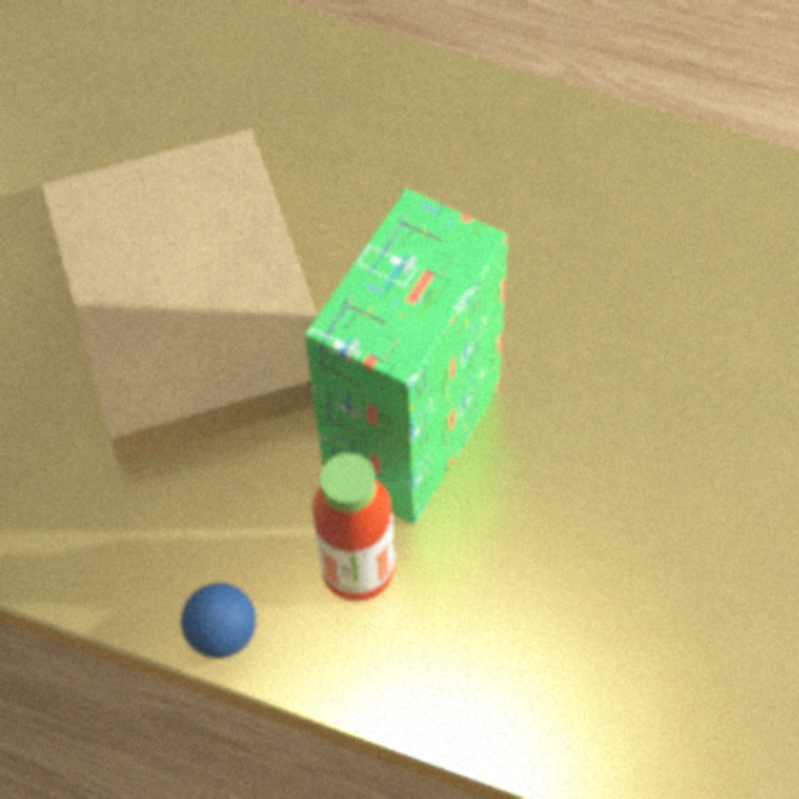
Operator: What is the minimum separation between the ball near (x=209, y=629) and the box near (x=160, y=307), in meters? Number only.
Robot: 0.110
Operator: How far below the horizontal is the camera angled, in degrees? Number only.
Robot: 61
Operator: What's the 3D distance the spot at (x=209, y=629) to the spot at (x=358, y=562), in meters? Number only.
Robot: 0.094
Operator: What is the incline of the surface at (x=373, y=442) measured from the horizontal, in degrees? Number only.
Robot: 90
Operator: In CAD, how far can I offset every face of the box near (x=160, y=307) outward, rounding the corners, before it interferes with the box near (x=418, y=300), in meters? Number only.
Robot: 0.021
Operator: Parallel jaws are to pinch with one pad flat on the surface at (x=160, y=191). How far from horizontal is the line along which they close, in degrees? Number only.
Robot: 90
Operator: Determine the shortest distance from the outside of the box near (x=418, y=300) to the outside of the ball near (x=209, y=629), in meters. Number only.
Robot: 0.097
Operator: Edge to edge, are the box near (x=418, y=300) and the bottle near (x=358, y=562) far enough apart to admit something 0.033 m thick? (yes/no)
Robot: No.
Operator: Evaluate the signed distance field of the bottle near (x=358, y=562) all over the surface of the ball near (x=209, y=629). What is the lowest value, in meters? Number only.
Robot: 0.047
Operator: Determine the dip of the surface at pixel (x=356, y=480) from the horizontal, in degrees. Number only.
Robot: 0
